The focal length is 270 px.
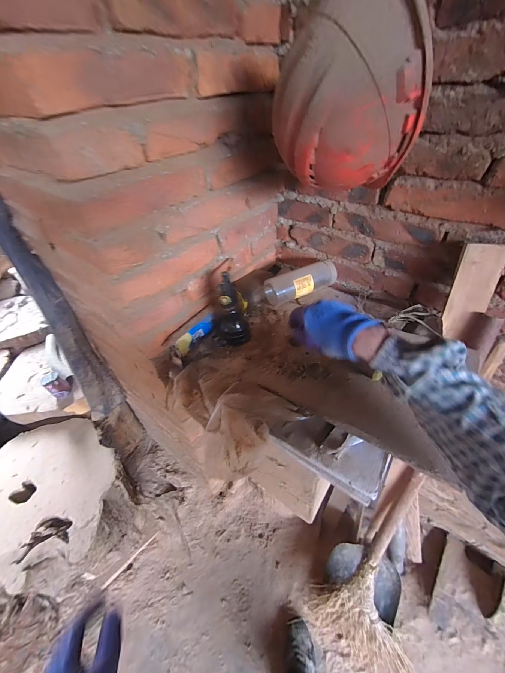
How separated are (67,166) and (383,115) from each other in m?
0.41

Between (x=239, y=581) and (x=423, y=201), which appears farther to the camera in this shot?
(x=239, y=581)

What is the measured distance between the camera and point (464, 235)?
0.55 metres

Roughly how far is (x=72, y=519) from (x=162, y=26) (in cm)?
119.6

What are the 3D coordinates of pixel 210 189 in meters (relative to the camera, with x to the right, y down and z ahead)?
(-0.087, -0.302, 0.554)

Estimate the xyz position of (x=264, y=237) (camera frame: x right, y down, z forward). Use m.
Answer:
(0.034, -0.283, 0.767)

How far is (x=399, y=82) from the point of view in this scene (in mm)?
314

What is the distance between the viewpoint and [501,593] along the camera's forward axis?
1.00 metres

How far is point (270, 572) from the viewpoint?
1.17m

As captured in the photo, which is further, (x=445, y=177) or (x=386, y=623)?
(x=386, y=623)

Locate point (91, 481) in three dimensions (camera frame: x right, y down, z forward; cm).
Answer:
(-55.1, 49.9, 92.3)

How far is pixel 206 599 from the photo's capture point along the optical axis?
1.12m

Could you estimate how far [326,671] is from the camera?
96.7 centimetres

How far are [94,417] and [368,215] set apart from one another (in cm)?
113.5

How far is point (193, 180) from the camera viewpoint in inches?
20.12

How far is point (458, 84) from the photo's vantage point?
442mm

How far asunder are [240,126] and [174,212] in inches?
9.22

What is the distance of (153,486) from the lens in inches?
54.45

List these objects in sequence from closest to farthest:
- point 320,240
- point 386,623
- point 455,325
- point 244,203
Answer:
point 455,325
point 244,203
point 320,240
point 386,623

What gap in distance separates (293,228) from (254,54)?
1.216ft

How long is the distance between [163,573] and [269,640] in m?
0.50

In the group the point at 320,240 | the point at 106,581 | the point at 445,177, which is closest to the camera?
the point at 445,177

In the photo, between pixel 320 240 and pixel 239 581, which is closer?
pixel 320 240
